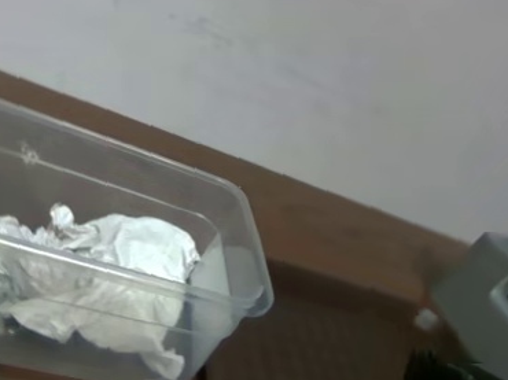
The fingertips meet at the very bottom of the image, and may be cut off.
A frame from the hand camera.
How distant is the white tissue near column 120, row 316 from the gripper fingertips?
1. 7 centimetres
2. 14 centimetres
2. 14 centimetres

